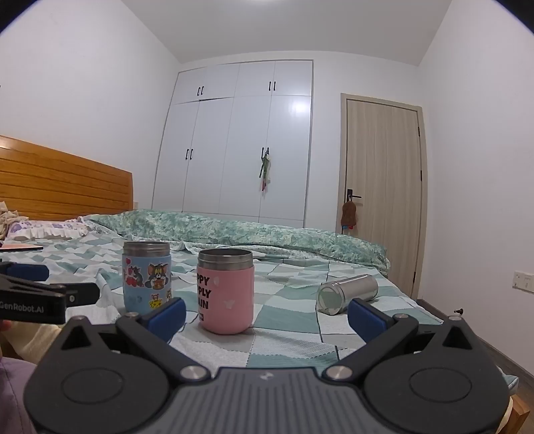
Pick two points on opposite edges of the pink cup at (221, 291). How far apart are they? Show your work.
Physical size ≈ 7.7 cm
Endpoints: (197, 291), (254, 291)
Size in pixels = 254 − 197 = 57 px
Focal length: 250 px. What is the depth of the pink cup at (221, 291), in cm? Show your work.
Distance = focal length × physical size ÷ size in pixels = 250 × 7.7 ÷ 57 = 33.8 cm
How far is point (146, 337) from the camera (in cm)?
7.0
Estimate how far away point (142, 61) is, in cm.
183.0
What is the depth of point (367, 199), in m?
2.16
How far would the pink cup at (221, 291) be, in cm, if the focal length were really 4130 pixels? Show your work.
Distance = focal length × physical size ÷ size in pixels = 4130 × 7.7 ÷ 57 = 557.9 cm
